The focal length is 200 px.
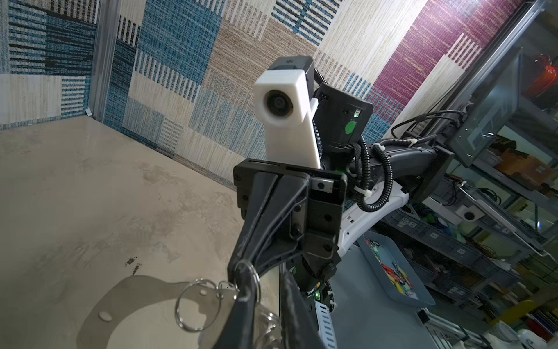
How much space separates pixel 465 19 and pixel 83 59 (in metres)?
1.041

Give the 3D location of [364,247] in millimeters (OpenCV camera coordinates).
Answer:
(367, 283, 753)

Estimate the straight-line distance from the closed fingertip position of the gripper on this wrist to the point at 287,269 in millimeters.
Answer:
458

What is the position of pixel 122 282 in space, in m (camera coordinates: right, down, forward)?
(-0.240, 0.174, 0.318)

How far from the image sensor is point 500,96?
1.575ft

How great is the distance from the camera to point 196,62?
1.927 ft

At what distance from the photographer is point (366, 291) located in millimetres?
599

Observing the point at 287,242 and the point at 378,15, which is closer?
the point at 287,242

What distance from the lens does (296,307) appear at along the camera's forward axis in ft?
0.229

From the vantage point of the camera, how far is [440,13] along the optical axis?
0.501 m

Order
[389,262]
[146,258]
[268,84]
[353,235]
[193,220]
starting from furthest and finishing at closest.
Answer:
[389,262] → [193,220] → [353,235] → [146,258] → [268,84]

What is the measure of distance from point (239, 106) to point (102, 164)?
392 millimetres

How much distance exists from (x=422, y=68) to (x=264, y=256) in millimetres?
690

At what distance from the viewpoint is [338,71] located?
0.567 metres

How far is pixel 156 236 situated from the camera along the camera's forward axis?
41.0 cm

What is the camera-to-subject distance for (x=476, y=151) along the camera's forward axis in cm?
55.9

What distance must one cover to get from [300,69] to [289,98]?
0.020m

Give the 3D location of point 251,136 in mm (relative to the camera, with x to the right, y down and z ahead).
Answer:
(-61, -103, 657)

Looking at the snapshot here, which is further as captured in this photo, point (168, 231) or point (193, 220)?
point (193, 220)

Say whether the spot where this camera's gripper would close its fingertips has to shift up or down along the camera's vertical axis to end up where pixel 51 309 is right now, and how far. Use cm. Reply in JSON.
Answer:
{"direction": "down", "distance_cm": 12.4}

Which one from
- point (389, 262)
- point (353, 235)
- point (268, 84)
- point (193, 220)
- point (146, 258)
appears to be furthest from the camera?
point (389, 262)

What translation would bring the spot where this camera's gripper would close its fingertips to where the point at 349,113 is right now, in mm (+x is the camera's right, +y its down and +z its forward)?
(87, -107, 117)

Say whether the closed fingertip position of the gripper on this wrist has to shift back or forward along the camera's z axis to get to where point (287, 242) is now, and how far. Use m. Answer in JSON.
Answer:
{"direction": "forward", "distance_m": 0.051}

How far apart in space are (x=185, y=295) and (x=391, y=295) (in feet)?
2.025

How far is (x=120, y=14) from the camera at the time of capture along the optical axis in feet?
1.815

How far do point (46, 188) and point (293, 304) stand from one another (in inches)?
21.19

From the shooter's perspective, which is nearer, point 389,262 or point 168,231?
point 168,231
